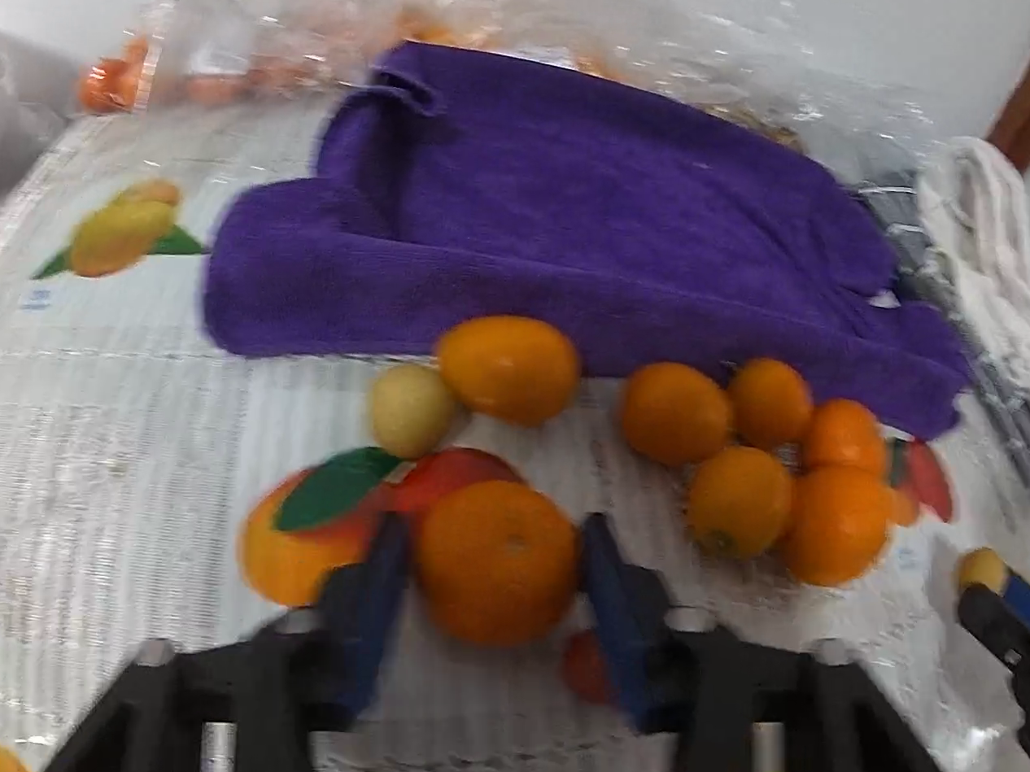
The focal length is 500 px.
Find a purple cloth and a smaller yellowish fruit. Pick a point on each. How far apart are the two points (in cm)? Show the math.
Purple cloth: at (475, 185), depth ≈ 21.6 cm
Smaller yellowish fruit: at (412, 404), depth ≈ 13.1 cm
Difference across the image ≈ 10.0 cm
Depth difference = 21.6 − 13.1 = 8.5 cm
Straight-line distance = √(difference across the image² + depth difference²) = √(10.0² + 8.5²) = 13.1 cm
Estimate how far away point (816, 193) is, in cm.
28.7
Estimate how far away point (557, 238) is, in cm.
20.4
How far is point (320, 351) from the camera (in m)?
0.15
